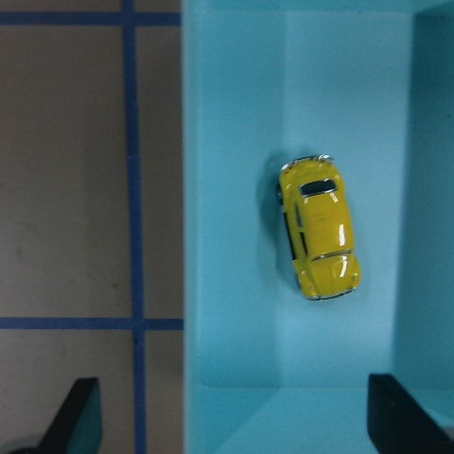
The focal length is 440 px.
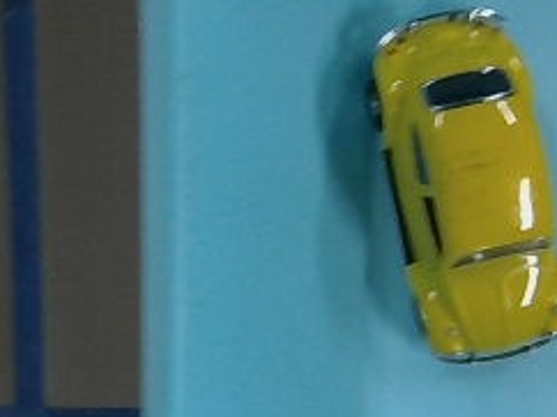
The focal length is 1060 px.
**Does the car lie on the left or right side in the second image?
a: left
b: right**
b: right

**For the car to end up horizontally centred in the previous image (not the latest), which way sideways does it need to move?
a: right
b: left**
b: left

